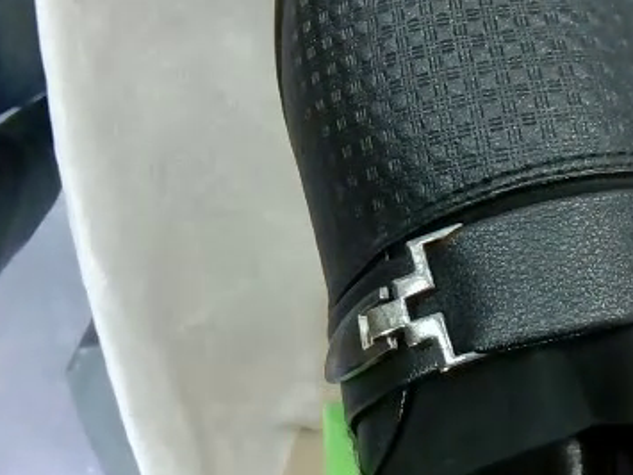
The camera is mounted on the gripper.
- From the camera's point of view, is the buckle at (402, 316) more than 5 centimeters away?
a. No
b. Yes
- b
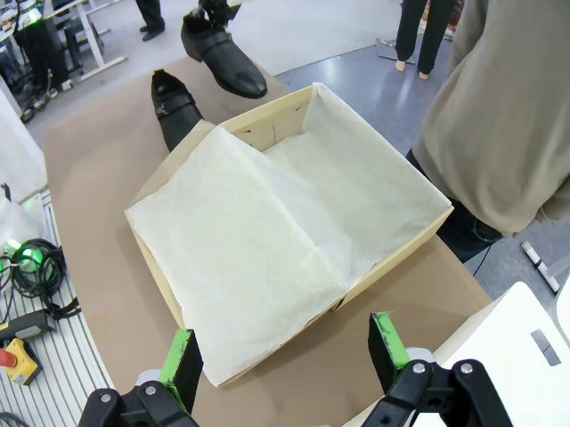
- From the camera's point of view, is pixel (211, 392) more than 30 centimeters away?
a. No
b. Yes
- b
